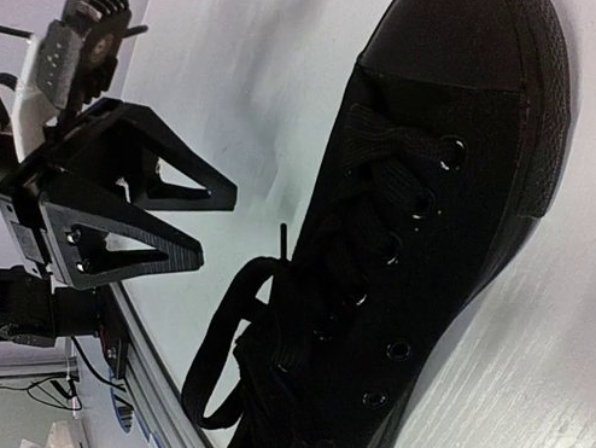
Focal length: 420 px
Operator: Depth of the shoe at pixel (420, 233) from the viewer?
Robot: 11 cm
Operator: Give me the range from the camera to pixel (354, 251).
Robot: 13 cm
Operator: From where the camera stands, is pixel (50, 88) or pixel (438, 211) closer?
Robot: Pixel (438, 211)
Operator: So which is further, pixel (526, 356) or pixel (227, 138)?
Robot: Pixel (227, 138)
